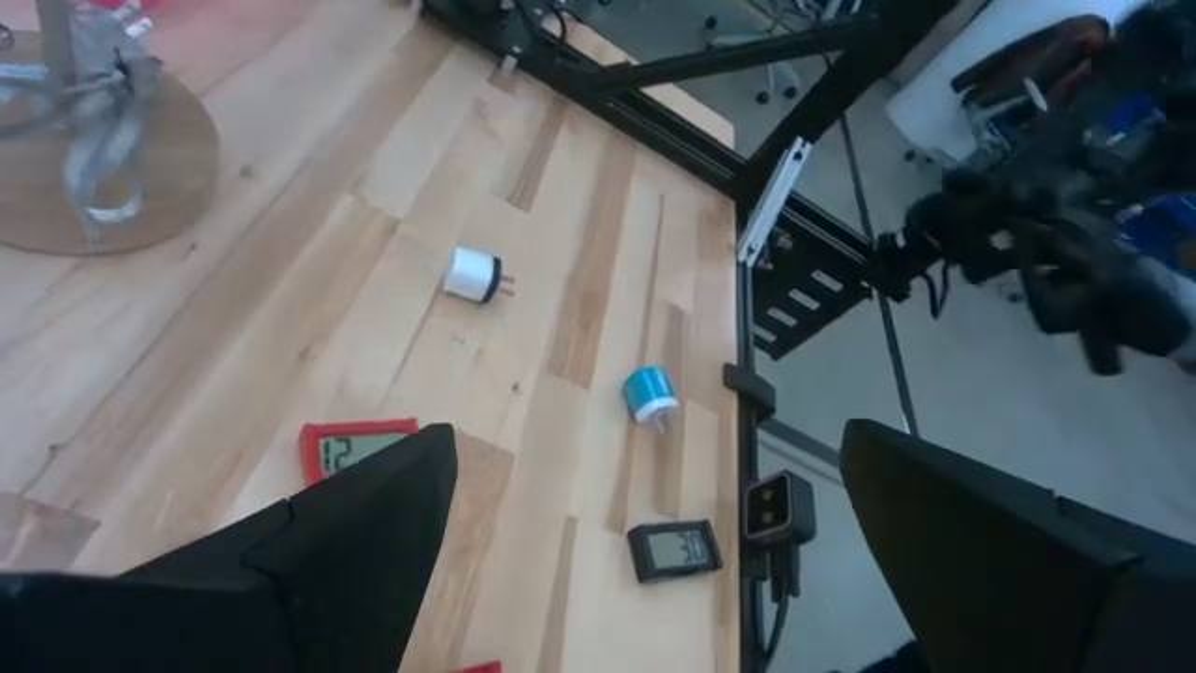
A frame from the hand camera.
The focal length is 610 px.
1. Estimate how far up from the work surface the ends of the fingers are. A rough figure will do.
I'd estimate 263 mm.
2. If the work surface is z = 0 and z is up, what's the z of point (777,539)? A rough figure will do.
It's 33 mm up.
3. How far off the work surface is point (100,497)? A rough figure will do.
It's 0 mm up.
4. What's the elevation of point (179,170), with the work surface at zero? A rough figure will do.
Its height is 35 mm.
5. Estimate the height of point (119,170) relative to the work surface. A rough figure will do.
Its height is 65 mm.
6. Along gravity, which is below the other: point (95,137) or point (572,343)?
It's point (572,343).
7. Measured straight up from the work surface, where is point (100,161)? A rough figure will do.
It's 72 mm up.
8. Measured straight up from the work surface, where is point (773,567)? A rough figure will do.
It's 18 mm up.
